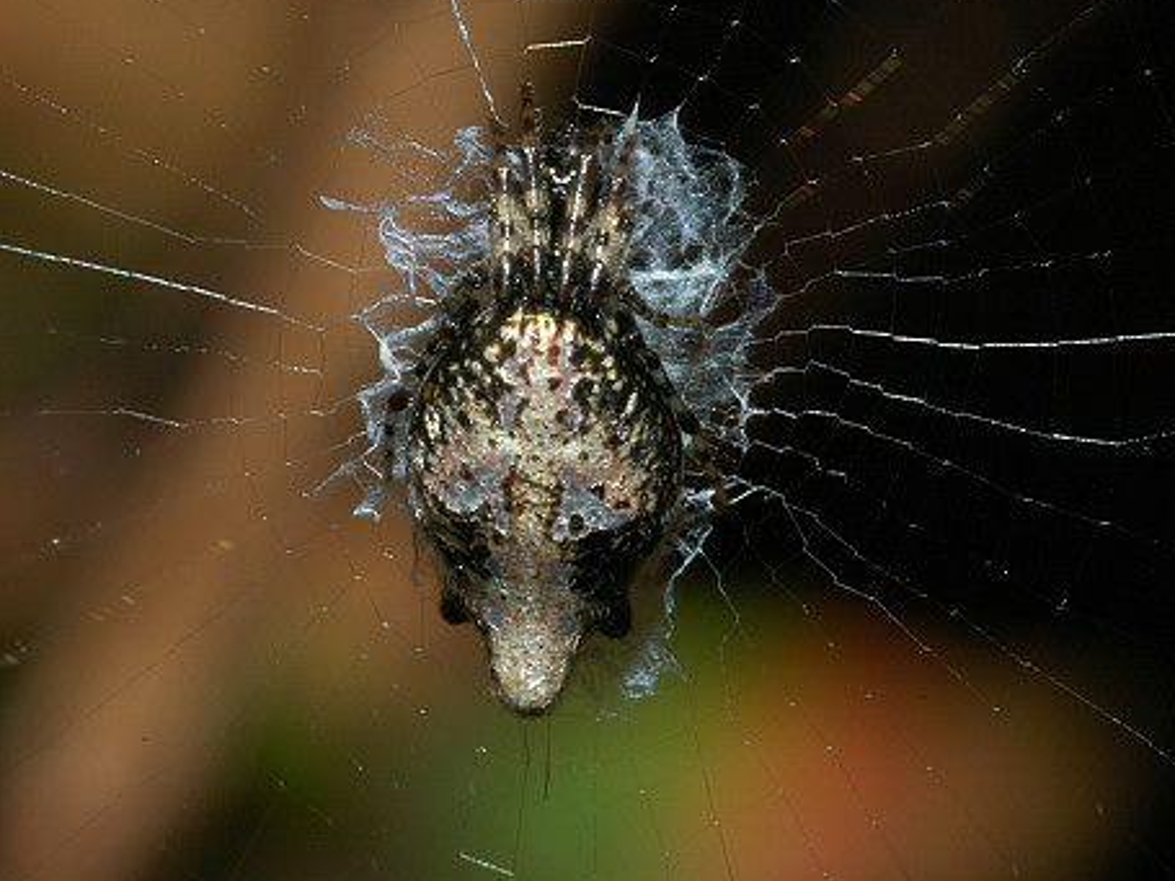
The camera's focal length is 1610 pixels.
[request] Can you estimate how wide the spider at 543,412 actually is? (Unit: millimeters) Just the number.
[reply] 6
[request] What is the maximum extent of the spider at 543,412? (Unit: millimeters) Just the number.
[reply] 11
